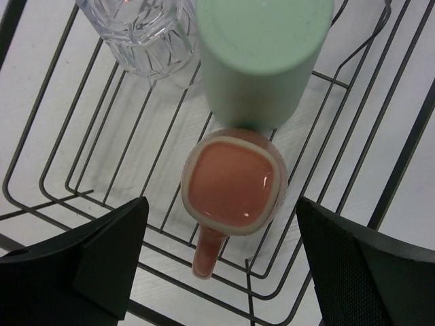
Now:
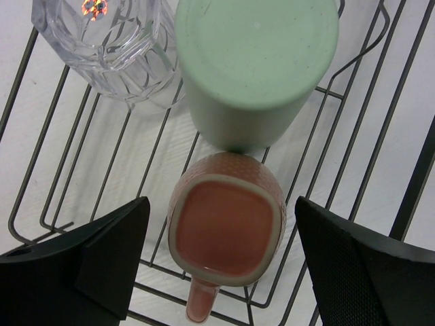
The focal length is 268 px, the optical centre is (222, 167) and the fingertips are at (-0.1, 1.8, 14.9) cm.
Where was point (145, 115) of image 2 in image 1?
[164, 94]
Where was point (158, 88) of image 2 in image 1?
[178, 67]
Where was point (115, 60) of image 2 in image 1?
[143, 35]
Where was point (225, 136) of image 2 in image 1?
[235, 110]
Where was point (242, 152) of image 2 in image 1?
[250, 129]
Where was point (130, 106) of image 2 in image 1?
[152, 83]
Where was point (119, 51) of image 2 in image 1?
[146, 28]
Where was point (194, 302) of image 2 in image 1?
[200, 255]
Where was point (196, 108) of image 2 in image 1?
[210, 79]
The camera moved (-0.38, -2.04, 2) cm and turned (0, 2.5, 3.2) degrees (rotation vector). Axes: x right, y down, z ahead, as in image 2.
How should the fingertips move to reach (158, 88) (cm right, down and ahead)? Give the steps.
Same point in image 1: (178, 67)
Lens distortion: small
Without the rotation = (178, 67) rotated by (0, -2.5, -3.2) degrees = (160, 69)
Disparity in y = 69 - 88 = -19 px
Pixels from centre = 69 - 167 = -98 px
Depth = (focal length * move down - pixels from centre * move ahead) / disparity = (268 * (-2.04) - (-98) * 2) / (-19) = (-546.72 - (-196)) / (-19) = -350.72 / (-19) = 18.5 cm
Right of the camera = (x - centre x) * depth / focal length = (158 - 222) * 18.5 / 268 = -4.4 cm
Down from the camera = (y - centre y) * depth / focal length = (88 - 167) * 18.5 / 268 = -5.5 cm
Offset = (right, down, depth) - fingertips = (-4.4, -5.5, 18.5) - (-0.1, 1.8, 14.9) = (-4.3, -7.3, 3.6) cm
Between the fingers? no
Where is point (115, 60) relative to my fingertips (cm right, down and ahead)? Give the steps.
Same point in image 1: (143, 35)
Lens distortion: small
Without the rotation = (143, 35) rotated by (0, -2.5, -3.2) degrees = (123, 38)
Disparity in y = 38 - 60 = -22 px
Pixels from centre = 38 - 167 = -129 px
Depth = (focal length * move down - pixels from centre * move ahead) / disparity = (268 * (-2.04) - (-129) * 2) / (-22) = (-546.72 - (-258)) / (-22) = -288.72 / (-22) = 13.1 cm
Right of the camera = (x - centre x) * depth / focal length = (115 - 222) * 13.1 / 268 = -5.2 cm
Down from the camera = (y - centre y) * depth / focal length = (60 - 167) * 13.1 / 268 = -5.2 cm
Offset = (right, down, depth) - fingertips = (-5.2, -5.2, 13.1) - (-0.1, 1.8, 14.9) = (-5.1, -7.0, -1.8) cm
Between the fingers? no
